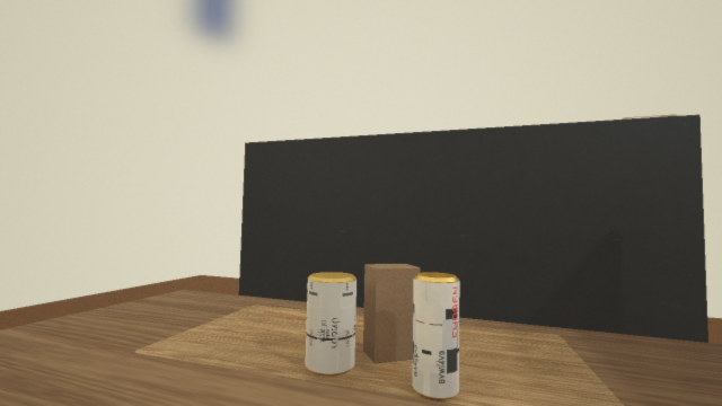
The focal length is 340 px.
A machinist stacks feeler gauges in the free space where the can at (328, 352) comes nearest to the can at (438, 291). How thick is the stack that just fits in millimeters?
83 mm
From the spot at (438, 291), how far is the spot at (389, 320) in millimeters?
131 mm
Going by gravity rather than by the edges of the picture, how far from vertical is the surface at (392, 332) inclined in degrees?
0°
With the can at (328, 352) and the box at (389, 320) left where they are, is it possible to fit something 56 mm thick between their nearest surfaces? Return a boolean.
False
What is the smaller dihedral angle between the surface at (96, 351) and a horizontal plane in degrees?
0°
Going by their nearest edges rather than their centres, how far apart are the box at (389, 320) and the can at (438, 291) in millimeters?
65 mm
